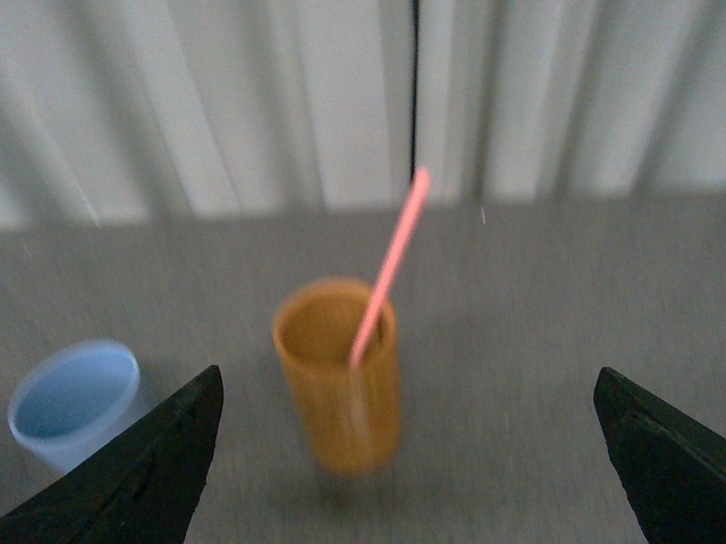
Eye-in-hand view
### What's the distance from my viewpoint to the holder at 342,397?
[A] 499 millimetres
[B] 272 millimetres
B

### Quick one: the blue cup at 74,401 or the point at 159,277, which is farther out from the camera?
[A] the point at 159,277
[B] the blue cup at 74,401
A

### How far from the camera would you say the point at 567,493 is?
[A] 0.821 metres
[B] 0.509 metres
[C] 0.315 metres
C

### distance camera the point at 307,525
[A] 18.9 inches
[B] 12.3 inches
B

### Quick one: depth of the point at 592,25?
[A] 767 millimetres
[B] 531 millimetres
B

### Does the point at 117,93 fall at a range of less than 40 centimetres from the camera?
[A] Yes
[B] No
B

